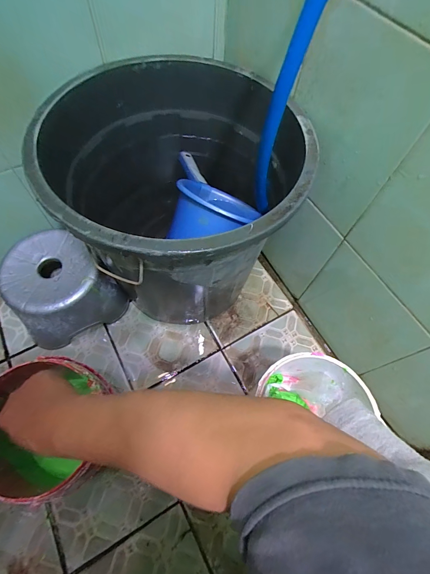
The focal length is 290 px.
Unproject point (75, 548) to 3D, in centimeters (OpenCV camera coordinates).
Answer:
(-23.5, 44.2, 49.8)

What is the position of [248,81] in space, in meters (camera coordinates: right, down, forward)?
(0.054, -0.336, 0.481)

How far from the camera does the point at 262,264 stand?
75.4 cm

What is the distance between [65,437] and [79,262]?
39.3 centimetres

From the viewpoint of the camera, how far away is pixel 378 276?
45.2 centimetres

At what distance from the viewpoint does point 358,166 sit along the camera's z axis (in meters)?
0.41

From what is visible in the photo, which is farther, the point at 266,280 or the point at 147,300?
the point at 266,280

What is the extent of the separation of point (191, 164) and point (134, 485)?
603mm

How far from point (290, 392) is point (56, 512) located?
0.47 m

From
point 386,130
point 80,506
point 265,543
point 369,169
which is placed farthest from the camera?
point 80,506

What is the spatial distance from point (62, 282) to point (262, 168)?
44.3 cm

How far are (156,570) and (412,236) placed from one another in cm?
64.9

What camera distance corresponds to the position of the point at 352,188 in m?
0.43

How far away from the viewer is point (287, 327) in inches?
26.83

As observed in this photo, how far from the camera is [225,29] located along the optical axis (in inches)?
20.64

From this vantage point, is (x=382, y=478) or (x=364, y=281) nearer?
(x=382, y=478)

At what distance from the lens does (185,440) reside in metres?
0.20

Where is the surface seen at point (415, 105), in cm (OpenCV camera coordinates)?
(21.5, -19.3, 31.5)

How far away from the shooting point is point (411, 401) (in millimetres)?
504

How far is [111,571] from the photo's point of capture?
0.49 m

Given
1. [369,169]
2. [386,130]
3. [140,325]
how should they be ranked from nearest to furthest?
[386,130] < [369,169] < [140,325]

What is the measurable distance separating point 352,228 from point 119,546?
657mm

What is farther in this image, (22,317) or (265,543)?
(22,317)
